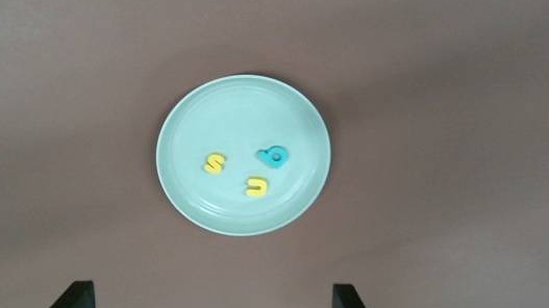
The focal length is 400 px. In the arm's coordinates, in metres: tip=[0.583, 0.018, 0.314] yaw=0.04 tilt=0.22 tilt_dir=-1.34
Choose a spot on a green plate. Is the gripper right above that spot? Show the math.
Green plate: at (221, 109)
Where the gripper would land: (219, 109)
Error right in the picture ≈ 0.002 m
Error up in the picture ≈ -0.001 m
Picture right, in the arm's axes = (cos(yaw), sin(yaw)) = (cos(0.04), sin(0.04)) = (0.999, 0.040)
Picture up, in the arm's axes = (-sin(yaw), cos(yaw)) = (-0.040, 0.999)
Move = error right × picture right + error up × picture up = 0.002 × (0.999, 0.040) + (-0.001) × (-0.040, 0.999) = (0.002, -0.001) m
Goal = tip + move = (0.583, 0.018) + (0.002, -0.001) = (0.585, 0.017) m
Distance to move = √(0.002² + (-0.001)²) = 0.002 m
Lined up (within 0.02 m)? 0.002 < 0.02, so yes
